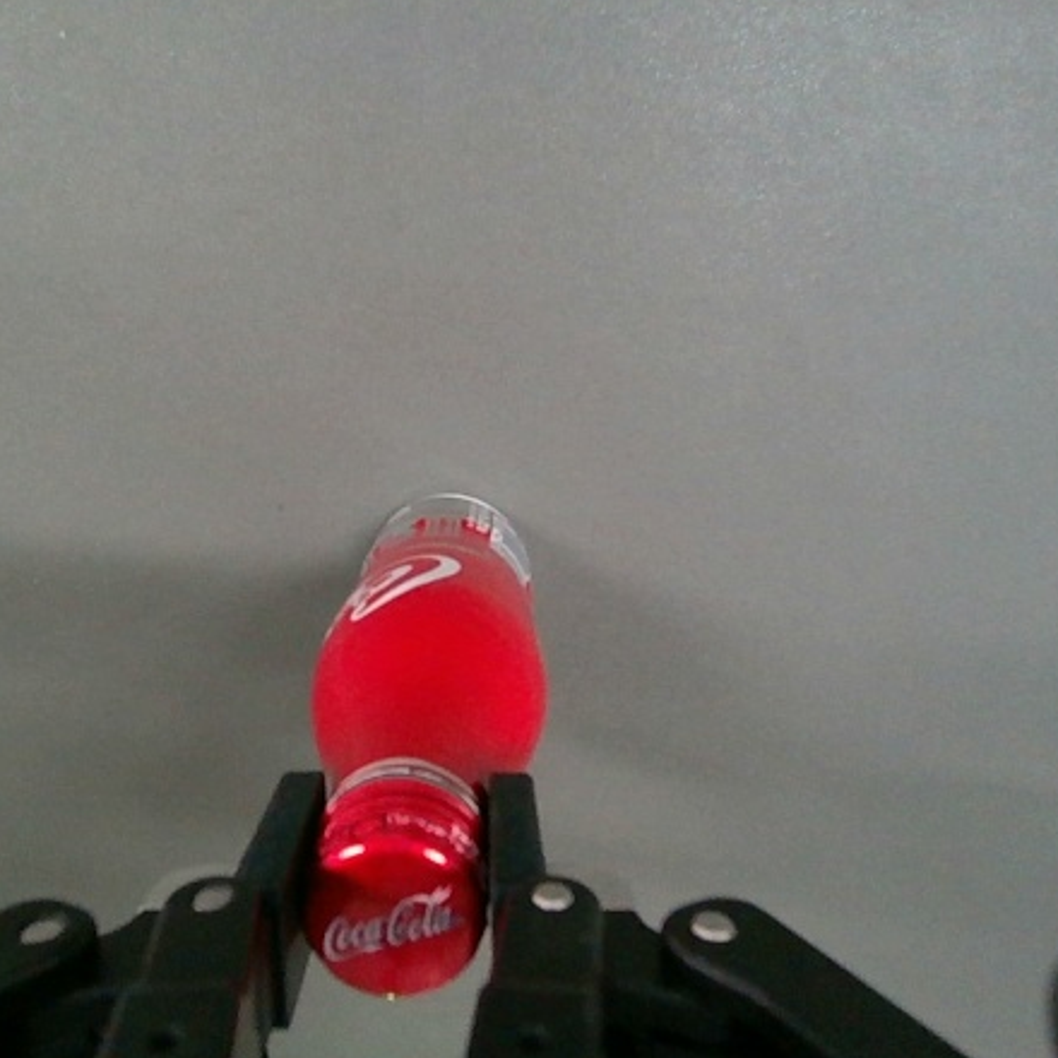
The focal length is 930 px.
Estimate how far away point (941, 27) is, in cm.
27.0
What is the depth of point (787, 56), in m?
0.273
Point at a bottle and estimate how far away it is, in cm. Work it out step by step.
Pixel: (431, 676)
Opposite edges: (316, 740), (532, 748)
Apparent span = sqrt((532 - 316)^2 + (748 - 740)^2) = 216 px
True span: about 4.3 cm
Depth = focal length * true span / apparent span = 930 * 4.3 / 216 = 18.5 cm
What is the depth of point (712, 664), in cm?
31.1
